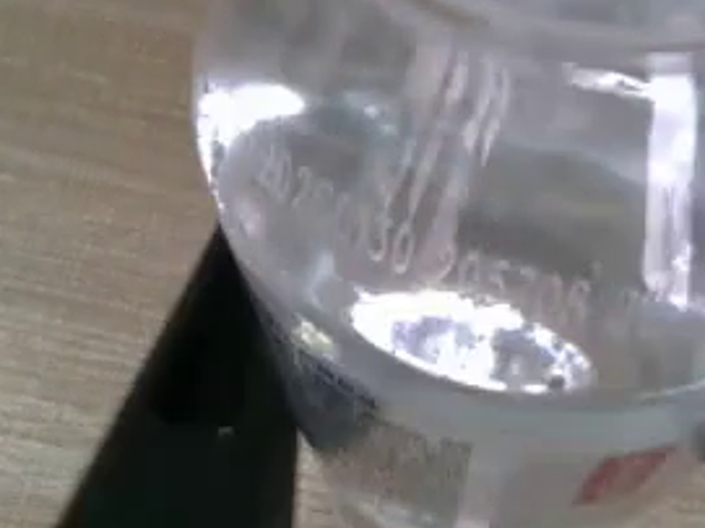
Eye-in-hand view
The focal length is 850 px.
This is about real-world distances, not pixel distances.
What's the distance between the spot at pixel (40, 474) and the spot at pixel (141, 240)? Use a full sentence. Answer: Going straight from the spot at pixel (40, 474) to the spot at pixel (141, 240) covers 59 millimetres.
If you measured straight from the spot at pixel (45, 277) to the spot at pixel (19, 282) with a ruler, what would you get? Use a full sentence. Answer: Measured in 3D, the distance from the spot at pixel (45, 277) to the spot at pixel (19, 282) is 6 millimetres.
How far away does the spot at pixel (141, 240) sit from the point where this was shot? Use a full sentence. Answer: The depth of the spot at pixel (141, 240) is 216 millimetres.
